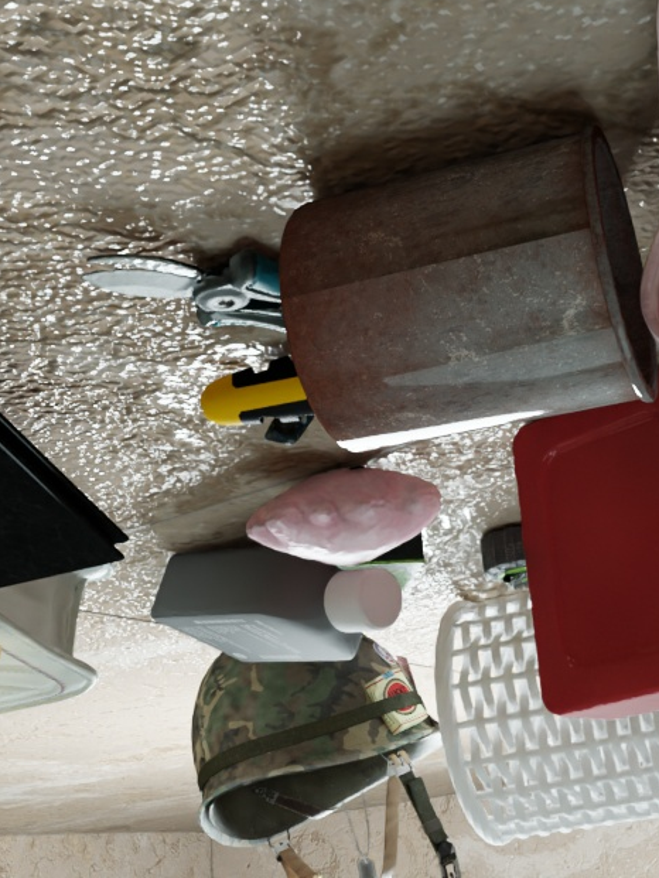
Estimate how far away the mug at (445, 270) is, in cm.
44.3
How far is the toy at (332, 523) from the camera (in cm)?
70.9
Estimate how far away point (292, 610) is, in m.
0.78
